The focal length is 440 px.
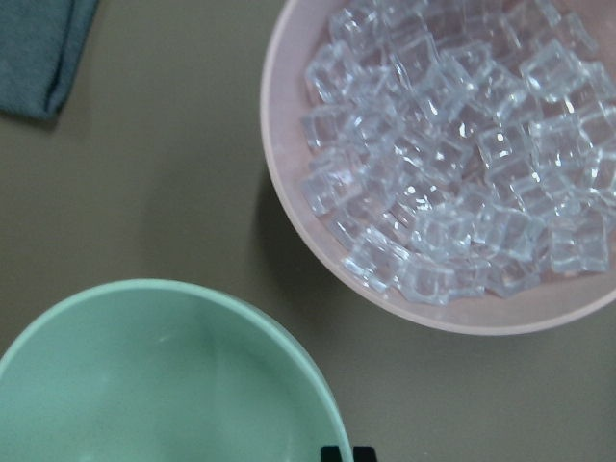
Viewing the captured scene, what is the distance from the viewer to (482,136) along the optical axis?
24.5 centimetres

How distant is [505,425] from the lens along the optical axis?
0.283 meters

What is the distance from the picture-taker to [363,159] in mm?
241

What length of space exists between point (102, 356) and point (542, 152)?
0.228 metres

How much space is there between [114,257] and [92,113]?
0.323 feet

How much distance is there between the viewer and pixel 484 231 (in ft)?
0.742

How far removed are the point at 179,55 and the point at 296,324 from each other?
0.196m

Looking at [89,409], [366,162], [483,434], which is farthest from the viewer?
[483,434]

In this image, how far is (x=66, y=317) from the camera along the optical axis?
0.160 metres

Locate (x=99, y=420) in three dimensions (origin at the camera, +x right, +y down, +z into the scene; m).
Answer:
(-0.086, 0.079, 0.183)

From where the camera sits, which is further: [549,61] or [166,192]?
[166,192]

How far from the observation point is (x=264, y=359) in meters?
0.184

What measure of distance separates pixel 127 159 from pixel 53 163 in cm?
5.1

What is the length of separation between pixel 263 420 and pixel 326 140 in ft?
0.465

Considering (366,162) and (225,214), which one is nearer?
(366,162)

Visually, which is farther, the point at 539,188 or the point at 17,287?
the point at 17,287

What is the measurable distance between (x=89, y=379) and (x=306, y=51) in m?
0.185

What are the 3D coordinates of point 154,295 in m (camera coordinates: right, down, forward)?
(-0.058, 0.025, 0.167)

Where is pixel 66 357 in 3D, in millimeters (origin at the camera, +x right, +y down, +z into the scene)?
(-92, 49, 169)

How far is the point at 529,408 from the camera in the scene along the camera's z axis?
282mm

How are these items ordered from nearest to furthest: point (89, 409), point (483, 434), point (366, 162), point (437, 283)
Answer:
point (89, 409)
point (437, 283)
point (366, 162)
point (483, 434)

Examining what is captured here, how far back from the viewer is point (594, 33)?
229mm

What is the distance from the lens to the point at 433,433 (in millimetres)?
285
